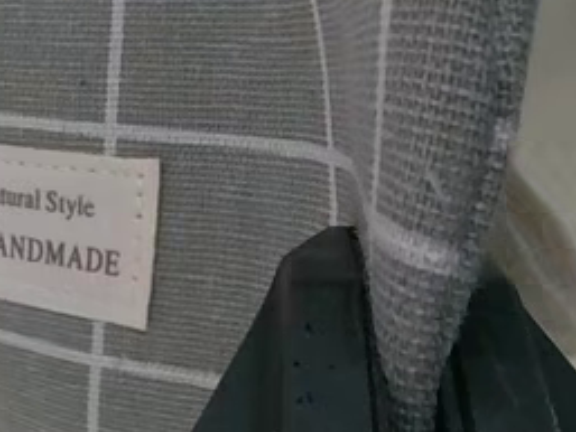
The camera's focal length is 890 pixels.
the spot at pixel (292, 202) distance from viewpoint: 4.4in.
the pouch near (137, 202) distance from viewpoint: 4.9in.
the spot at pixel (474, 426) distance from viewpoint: 2.5in.
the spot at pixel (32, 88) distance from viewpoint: 5.2in.
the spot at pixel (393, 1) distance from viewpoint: 2.8in.
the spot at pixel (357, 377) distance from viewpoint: 2.6in.
